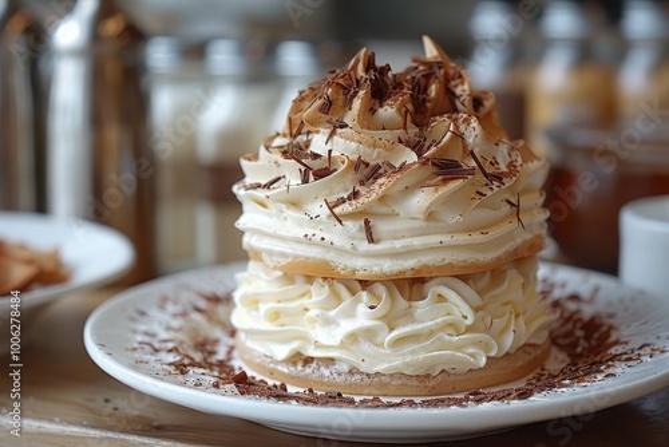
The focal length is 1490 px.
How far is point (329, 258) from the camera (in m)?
0.417
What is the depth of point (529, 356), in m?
0.437
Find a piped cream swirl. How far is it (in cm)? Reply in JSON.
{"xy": [392, 319], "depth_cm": 42.1}
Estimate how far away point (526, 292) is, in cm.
44.5
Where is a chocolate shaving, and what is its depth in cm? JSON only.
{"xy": [451, 167], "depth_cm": 41.6}
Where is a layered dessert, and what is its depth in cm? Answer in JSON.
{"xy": [392, 238], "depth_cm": 41.4}
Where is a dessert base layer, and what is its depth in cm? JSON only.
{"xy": [392, 380], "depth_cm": 41.7}
